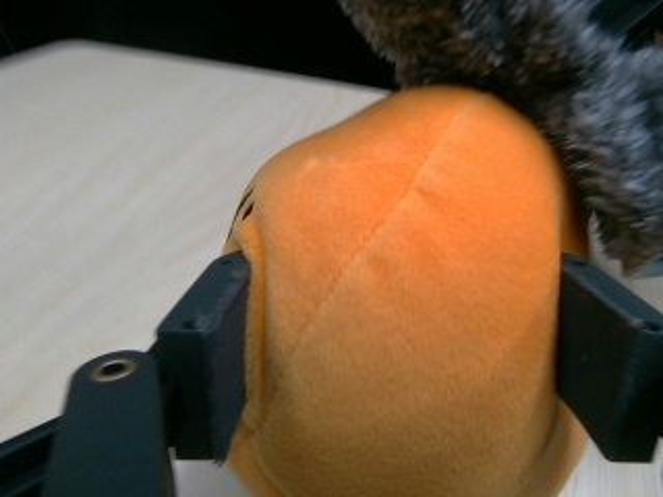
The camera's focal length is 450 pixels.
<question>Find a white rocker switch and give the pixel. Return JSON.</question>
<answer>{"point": null}</answer>
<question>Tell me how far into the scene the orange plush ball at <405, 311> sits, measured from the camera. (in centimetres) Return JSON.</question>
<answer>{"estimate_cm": 7.1}</answer>
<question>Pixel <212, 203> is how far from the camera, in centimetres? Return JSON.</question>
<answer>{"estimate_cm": 28.3}</answer>
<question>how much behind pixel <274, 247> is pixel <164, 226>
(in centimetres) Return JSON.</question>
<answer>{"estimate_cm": 18.5}</answer>
